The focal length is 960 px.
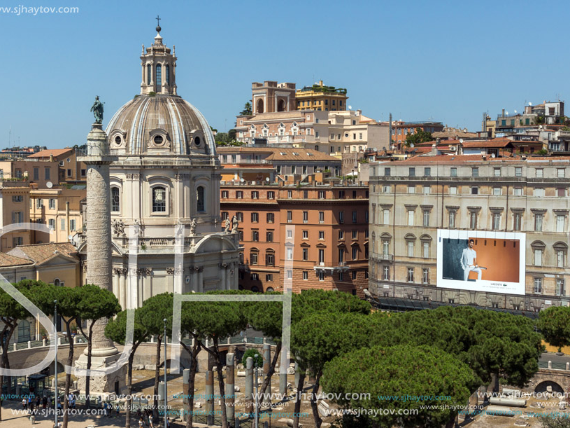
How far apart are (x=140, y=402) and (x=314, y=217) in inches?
1117

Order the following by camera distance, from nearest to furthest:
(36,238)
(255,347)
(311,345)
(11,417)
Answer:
(311,345) < (11,417) < (255,347) < (36,238)

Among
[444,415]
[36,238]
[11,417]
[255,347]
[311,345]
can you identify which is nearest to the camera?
[444,415]

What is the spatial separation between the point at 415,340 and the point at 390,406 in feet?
25.4

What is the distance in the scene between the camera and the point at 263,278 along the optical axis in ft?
258

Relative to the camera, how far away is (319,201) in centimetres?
7497

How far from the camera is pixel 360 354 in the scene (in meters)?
36.3

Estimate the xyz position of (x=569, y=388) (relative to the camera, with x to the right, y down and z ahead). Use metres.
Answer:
(15.77, 9.65, 53.09)

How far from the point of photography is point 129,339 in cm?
4788

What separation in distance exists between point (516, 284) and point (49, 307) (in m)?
32.2

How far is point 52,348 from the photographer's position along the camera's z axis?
57613 mm

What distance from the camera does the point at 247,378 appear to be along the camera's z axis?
5165 centimetres

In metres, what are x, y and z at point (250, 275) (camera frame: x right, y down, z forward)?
(-2.88, 5.06, 79.17)

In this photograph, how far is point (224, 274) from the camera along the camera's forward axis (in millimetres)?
68183

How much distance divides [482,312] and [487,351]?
4.44 m

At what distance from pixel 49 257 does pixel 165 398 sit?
2341 centimetres

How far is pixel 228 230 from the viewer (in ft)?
230

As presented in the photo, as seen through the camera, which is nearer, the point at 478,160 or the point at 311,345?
the point at 311,345

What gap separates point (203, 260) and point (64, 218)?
15.5 meters

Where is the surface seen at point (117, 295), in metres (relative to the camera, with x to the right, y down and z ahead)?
(-11.41, 5.52, 65.52)

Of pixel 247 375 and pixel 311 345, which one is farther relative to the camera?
pixel 247 375

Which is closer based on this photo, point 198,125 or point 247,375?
point 247,375

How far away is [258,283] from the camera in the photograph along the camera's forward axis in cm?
7872
